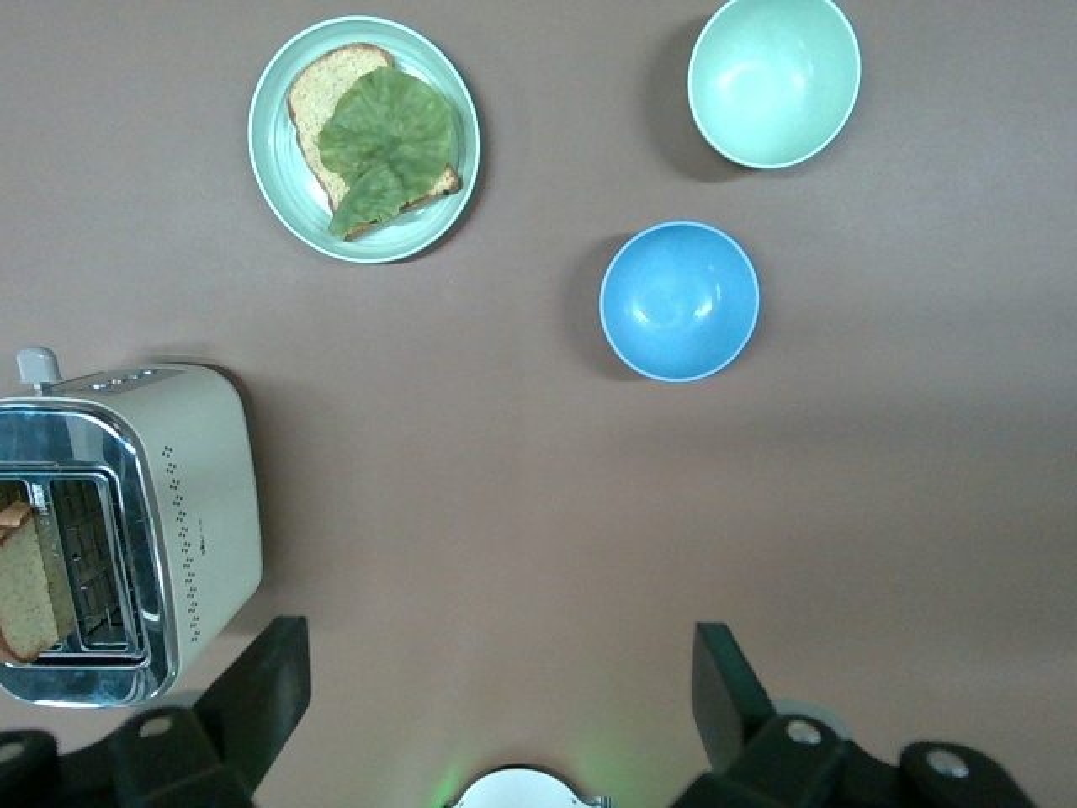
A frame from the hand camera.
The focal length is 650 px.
The blue bowl near (679, 298) width?
13.6 centimeters
What is the depth value of the green bowl near (776, 63)?
54.1 centimeters
Where along the depth axis is the blue bowl near (679, 298), counting from the camera?
59.7 centimeters
